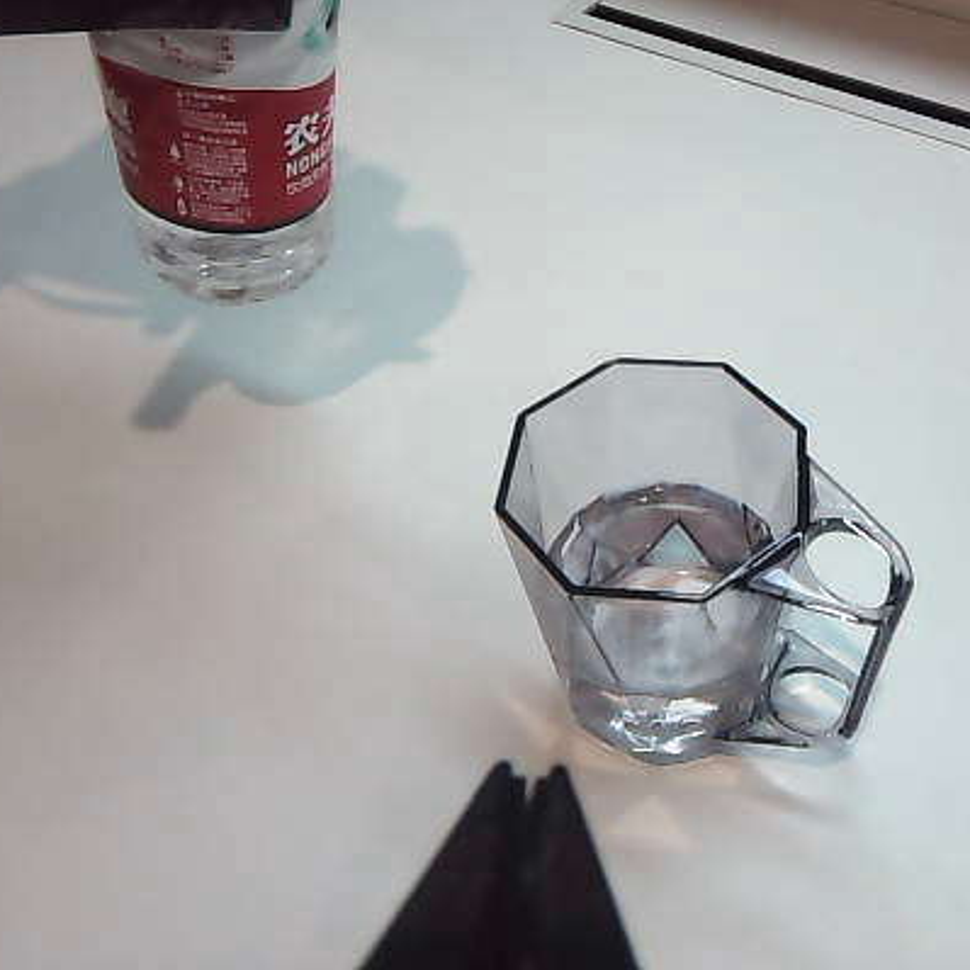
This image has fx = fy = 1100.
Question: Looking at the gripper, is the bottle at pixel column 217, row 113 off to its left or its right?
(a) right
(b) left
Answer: b

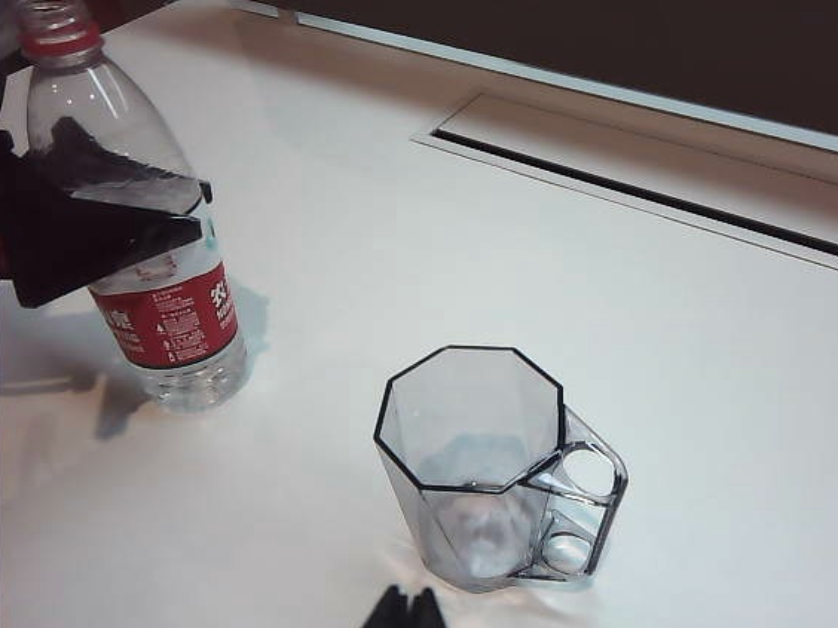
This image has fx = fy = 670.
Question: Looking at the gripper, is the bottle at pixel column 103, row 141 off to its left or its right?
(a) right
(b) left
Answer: b

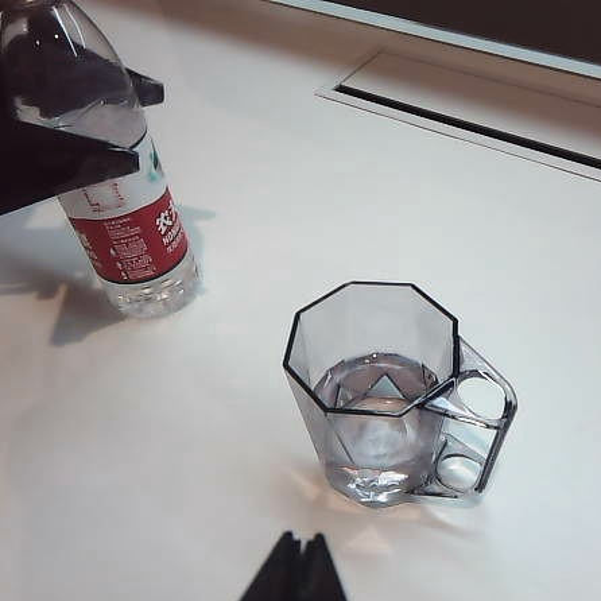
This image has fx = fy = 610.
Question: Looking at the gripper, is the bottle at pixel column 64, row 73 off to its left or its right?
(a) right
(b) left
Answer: b

